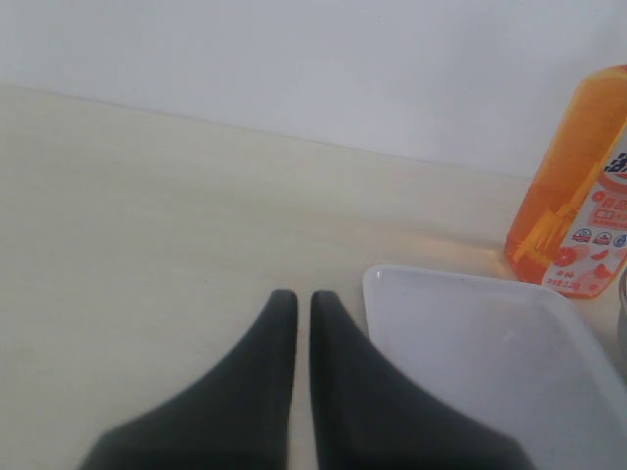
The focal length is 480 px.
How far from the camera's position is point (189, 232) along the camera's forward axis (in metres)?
0.452

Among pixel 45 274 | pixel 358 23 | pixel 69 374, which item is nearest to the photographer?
pixel 69 374

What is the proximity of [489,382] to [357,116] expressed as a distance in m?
0.409

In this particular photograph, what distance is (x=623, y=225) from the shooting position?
0.399 m

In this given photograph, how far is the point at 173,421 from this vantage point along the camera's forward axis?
61 millimetres

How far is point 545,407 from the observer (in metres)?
0.338

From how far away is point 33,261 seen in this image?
1.275 feet

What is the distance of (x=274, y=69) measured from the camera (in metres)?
0.635

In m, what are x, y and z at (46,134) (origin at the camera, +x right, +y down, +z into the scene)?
(-0.314, -0.093, 0.576)

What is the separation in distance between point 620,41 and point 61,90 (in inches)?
28.56

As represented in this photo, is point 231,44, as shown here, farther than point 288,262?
Yes

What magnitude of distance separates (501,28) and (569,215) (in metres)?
0.290

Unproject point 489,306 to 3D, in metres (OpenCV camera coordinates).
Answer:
(0.155, 0.082, 0.423)

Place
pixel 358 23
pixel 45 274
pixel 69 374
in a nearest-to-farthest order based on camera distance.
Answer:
pixel 69 374 < pixel 45 274 < pixel 358 23

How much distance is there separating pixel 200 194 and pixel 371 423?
47.2 centimetres

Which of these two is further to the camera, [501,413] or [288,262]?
[288,262]

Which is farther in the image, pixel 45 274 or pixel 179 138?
pixel 179 138

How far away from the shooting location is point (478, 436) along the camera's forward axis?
2.27 inches

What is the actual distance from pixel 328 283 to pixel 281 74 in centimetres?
33.3

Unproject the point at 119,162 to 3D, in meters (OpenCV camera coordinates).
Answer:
(-0.217, -0.058, 0.546)

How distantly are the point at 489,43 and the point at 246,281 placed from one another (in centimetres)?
42.9

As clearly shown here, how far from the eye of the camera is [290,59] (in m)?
0.626

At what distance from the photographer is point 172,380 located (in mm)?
314
